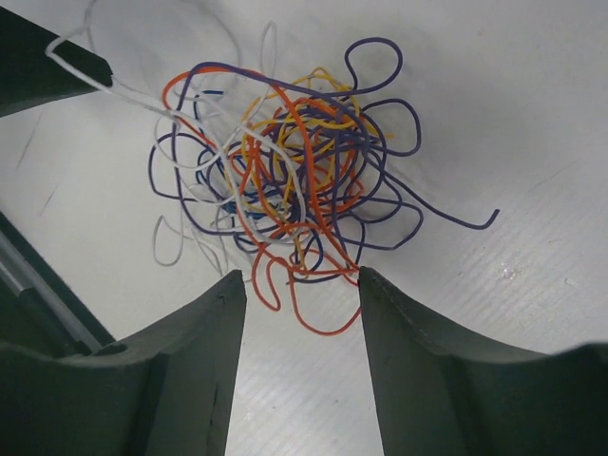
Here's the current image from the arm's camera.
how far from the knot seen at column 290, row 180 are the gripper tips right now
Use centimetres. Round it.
Estimated at 7 cm.
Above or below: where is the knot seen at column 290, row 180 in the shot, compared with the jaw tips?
The knot seen at column 290, row 180 appears above the jaw tips in the shot.
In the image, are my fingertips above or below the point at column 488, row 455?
The fingertips appear above the point at column 488, row 455 in the image.
